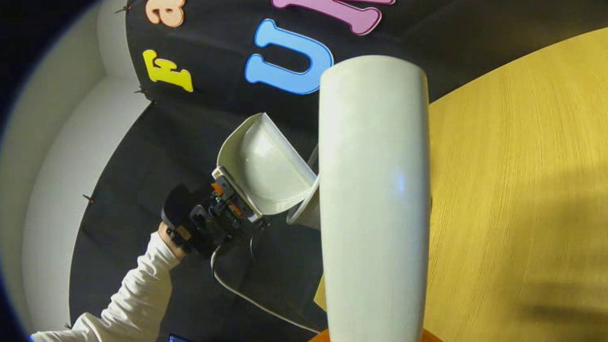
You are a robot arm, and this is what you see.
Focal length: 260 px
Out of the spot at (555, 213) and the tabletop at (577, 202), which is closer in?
tabletop at (577, 202)
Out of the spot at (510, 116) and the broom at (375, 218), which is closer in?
broom at (375, 218)
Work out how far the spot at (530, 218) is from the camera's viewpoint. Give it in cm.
23.4
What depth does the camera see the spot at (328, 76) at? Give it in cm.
9.0
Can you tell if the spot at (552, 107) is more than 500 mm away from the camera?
no
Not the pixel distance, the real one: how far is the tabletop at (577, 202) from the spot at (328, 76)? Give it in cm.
32.3
